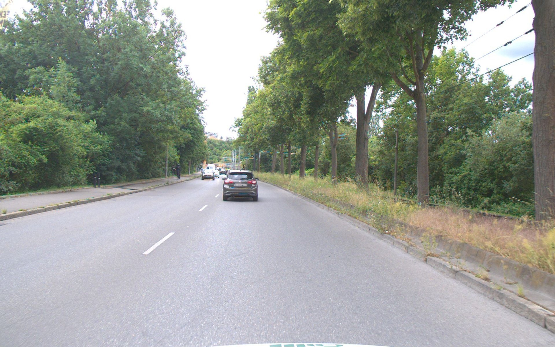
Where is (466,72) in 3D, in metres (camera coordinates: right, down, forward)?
(19.13, -9.70, 48.36)

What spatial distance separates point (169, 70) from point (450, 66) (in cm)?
2702

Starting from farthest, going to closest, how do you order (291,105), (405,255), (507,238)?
(291,105) > (405,255) > (507,238)

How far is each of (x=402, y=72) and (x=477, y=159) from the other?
21.4m

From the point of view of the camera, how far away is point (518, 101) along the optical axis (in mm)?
39939

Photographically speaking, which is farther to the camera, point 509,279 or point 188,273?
point 188,273

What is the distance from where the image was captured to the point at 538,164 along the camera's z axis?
9.15 meters

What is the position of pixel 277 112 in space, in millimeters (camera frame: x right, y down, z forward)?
(-244, -3053, 25833)

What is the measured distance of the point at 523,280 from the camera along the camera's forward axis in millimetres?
6044

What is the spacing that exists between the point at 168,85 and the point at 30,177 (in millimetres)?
21058

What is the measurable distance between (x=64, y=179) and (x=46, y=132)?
5.02m

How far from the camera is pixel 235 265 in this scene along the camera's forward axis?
746cm

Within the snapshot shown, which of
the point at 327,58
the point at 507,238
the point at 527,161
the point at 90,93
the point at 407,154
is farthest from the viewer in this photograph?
the point at 407,154

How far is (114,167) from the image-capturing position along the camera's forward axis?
34.3 metres

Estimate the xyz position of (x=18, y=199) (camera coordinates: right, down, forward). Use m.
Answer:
(-10.14, 1.04, 17.92)

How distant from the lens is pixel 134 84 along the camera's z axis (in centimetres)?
3638

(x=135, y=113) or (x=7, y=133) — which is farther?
(x=135, y=113)

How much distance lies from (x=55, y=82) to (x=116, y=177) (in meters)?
7.49

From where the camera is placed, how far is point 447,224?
8802 mm

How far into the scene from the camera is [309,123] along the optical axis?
911 inches

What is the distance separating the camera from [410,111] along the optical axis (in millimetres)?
52193

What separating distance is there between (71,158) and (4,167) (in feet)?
18.0
